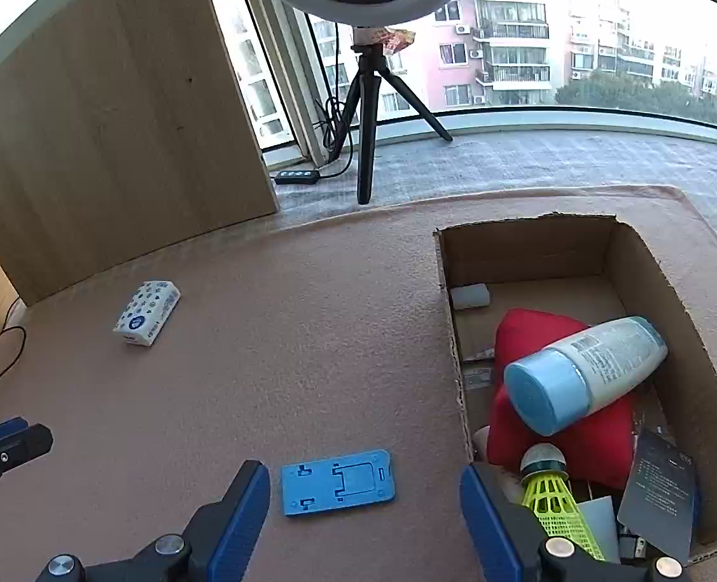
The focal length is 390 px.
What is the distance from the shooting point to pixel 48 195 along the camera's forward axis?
1.431 ft

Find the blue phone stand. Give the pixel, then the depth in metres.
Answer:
(338,488), 0.228 metres

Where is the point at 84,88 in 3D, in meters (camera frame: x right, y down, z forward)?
(-0.340, -0.279, 0.361)

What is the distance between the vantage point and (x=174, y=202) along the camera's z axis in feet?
1.54

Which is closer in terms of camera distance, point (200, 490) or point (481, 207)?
point (200, 490)

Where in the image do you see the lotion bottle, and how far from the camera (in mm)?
[583, 371], 169 mm

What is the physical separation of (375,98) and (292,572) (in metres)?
0.46

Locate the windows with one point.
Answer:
[616,54]

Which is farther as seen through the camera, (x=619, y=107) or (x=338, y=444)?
(x=619, y=107)

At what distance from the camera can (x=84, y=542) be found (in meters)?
0.23

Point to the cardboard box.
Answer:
[710,385]

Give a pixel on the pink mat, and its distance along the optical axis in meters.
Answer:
(297, 321), 0.345 meters

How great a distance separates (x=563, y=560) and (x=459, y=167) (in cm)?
48.2

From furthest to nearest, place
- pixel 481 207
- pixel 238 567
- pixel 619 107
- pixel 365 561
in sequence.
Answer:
1. pixel 619 107
2. pixel 481 207
3. pixel 365 561
4. pixel 238 567

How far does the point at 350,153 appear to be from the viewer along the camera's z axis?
553 millimetres

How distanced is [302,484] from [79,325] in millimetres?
417

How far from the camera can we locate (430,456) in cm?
23.6

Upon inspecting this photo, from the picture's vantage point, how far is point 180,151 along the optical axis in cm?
43.1

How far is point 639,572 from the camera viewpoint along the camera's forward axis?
52mm

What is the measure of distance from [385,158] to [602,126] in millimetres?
368

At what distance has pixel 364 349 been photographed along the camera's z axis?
0.31 m

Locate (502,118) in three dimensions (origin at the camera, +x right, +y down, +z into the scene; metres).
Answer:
(0.217, -0.278, 0.544)
